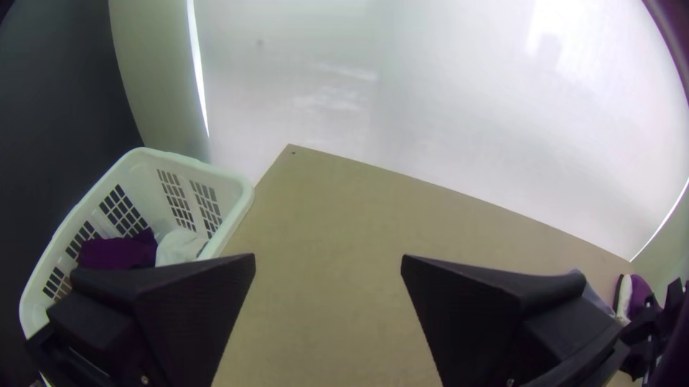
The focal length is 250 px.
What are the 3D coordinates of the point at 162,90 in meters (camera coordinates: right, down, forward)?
(-0.610, -0.400, 0.705)

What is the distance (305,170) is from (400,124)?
242 millimetres

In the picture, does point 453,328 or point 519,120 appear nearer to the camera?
point 453,328

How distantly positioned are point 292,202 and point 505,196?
1.747 feet

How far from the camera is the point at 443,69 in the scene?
15.73 inches

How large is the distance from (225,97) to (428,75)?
54.2 centimetres

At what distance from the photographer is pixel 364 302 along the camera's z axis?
291mm

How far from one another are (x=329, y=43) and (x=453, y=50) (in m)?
0.252

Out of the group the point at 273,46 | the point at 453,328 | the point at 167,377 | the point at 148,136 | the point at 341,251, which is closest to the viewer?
the point at 167,377

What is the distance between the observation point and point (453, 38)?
349mm

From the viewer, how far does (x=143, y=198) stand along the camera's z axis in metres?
0.518

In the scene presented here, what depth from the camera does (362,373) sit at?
0.751 feet

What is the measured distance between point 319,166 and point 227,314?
0.399 m

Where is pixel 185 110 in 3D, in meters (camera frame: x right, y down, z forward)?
(-0.499, -0.312, 0.730)

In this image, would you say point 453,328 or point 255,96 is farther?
point 255,96

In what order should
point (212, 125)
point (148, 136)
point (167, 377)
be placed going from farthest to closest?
point (148, 136), point (212, 125), point (167, 377)

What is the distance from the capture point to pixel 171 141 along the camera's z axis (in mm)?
888

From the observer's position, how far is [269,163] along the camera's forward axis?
0.750 metres

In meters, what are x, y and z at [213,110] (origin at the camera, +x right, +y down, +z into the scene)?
(-0.356, -0.277, 0.683)

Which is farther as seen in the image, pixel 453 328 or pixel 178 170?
pixel 178 170

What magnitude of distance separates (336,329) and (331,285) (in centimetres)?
5.9

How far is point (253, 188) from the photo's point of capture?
0.412m

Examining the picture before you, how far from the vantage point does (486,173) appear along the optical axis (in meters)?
0.509
